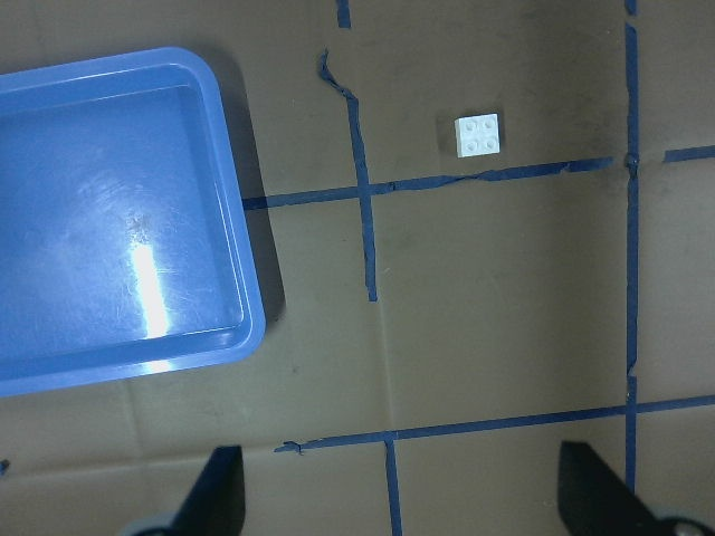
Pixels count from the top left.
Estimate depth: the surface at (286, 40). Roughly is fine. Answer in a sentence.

The camera's distance to the surface at (286, 40) comes out to 43 centimetres.

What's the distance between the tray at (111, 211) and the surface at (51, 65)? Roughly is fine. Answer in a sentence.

Going straight from the tray at (111, 211) to the surface at (51, 65) covers 13 centimetres.

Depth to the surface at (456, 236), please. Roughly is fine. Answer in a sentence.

The distance between the lens and the surface at (456, 236) is 47 centimetres.

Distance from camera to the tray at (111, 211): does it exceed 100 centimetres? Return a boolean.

False

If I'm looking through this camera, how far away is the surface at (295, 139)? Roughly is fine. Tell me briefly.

The surface at (295, 139) is at a depth of 45 centimetres.

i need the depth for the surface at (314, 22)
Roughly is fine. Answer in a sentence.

In this image, the depth of the surface at (314, 22) is roughly 43 centimetres.

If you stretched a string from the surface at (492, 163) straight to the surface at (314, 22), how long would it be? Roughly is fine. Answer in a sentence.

distance from the surface at (492, 163) to the surface at (314, 22) is roughly 19 centimetres

